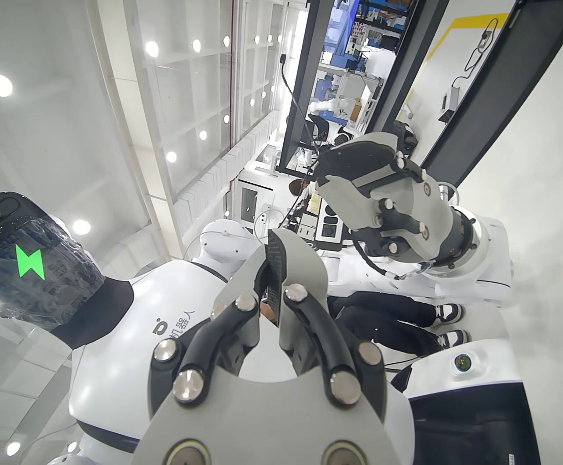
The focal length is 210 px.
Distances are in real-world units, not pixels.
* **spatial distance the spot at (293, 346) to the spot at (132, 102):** 328.8 cm.
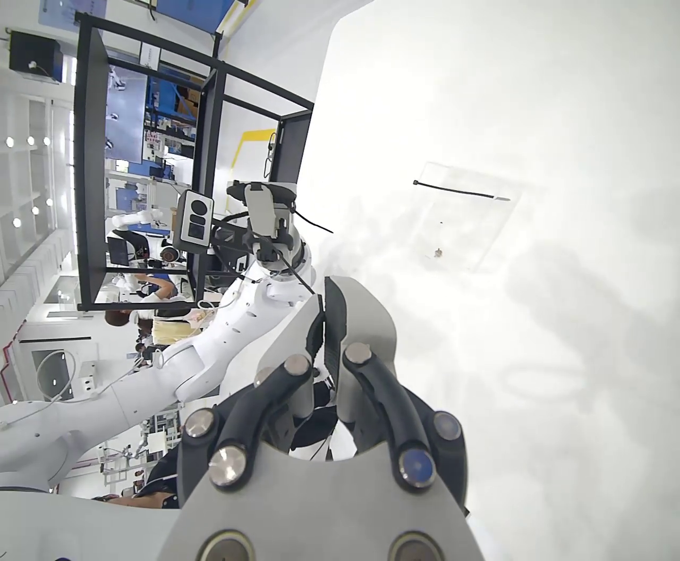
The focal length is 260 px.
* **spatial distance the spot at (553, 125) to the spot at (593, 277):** 14.2 cm.
